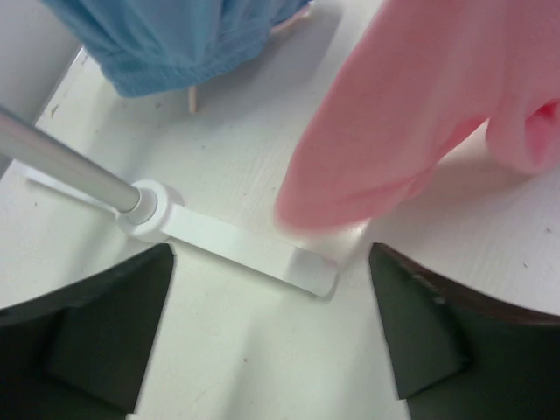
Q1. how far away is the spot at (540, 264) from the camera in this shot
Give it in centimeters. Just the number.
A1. 23.9

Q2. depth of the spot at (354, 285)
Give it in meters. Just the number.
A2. 0.269

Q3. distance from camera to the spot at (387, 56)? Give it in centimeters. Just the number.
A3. 13.1

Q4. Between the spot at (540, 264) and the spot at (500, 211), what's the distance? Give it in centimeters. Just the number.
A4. 4.5

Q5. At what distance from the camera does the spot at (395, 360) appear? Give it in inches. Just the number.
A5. 4.7

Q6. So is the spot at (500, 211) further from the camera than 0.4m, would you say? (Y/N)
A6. N.

